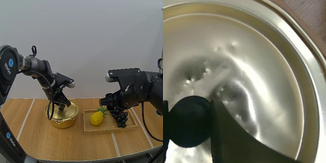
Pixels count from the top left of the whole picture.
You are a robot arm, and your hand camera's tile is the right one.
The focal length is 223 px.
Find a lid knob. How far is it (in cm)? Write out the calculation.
Position in the image: (190, 120)
Edge pixels: (190, 96), (190, 147)
Size in pixels = 147 - 96 = 51 px
Physical size ~ 2.7 cm
Distance = focal length * physical size / size in pixels = 223 * 2.7 / 51 = 11.8 cm
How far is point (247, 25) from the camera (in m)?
0.146
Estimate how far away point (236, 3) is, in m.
0.144
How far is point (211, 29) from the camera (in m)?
0.146
